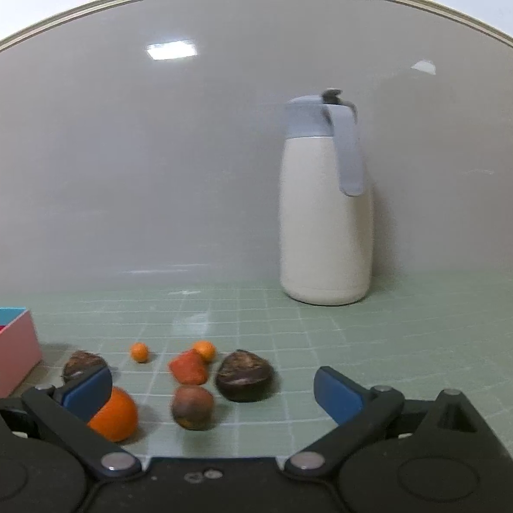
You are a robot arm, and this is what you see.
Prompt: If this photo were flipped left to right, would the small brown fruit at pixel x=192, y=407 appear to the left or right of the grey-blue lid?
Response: right

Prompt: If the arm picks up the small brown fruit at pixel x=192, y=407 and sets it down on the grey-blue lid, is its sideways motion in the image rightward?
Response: yes

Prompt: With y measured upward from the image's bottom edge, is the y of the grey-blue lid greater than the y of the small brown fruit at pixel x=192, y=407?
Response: yes

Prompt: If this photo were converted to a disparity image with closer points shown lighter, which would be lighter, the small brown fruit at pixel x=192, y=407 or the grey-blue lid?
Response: the small brown fruit

